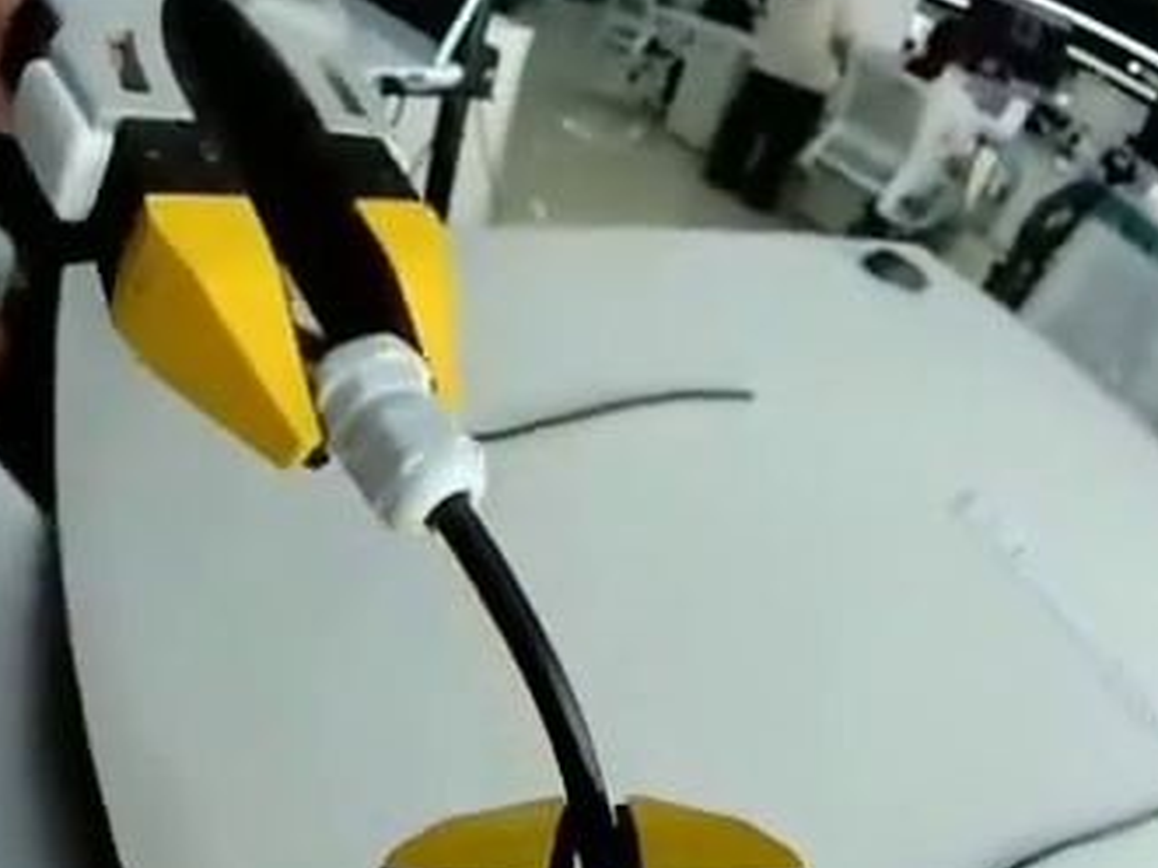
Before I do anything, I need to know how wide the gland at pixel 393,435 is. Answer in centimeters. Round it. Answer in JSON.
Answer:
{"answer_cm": 2}
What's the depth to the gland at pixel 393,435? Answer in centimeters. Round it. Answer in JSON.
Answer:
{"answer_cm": 11}
